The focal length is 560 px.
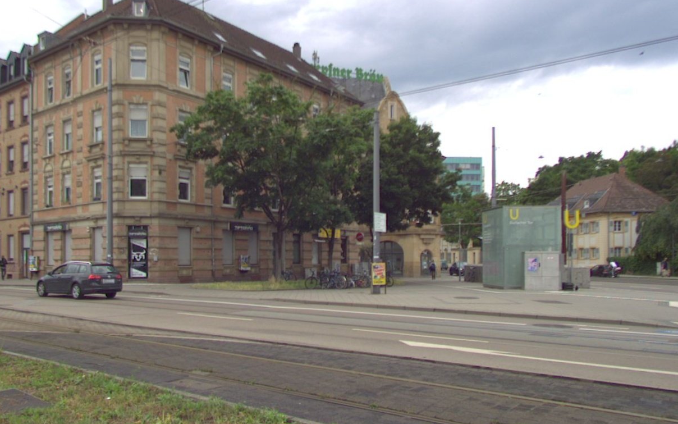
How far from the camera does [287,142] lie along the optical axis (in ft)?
97.7

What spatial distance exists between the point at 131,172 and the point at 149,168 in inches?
44.9

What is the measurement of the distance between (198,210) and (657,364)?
1175 inches

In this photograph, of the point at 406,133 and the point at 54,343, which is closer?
the point at 54,343

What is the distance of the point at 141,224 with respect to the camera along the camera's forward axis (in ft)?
105

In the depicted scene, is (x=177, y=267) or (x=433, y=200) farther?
(x=433, y=200)

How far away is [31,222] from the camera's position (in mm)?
37657

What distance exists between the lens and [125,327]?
12.0 m

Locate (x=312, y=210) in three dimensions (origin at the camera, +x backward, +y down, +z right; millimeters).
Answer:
(-30938, -98, -1497)

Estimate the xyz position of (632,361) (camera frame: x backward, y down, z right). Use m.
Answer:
(-8.85, 2.17, 4.31)

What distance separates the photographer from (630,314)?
1672cm

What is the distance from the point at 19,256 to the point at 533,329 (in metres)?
38.0

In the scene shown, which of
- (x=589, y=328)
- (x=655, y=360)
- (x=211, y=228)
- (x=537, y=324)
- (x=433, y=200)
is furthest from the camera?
(x=433, y=200)

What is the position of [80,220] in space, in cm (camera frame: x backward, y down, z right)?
(-3373, 48, -1635)

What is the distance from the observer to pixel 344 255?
5018 centimetres

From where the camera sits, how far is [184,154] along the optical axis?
34.5 meters

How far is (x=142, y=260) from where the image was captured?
106 ft

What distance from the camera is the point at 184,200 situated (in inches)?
1463

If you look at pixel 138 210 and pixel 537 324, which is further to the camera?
pixel 138 210

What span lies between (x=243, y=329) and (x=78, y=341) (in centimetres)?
357

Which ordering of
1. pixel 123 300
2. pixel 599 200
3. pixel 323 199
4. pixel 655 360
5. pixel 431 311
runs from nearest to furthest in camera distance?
1. pixel 655 360
2. pixel 431 311
3. pixel 123 300
4. pixel 323 199
5. pixel 599 200

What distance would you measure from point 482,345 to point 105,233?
27699 mm

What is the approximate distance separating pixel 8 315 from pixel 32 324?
2870 millimetres
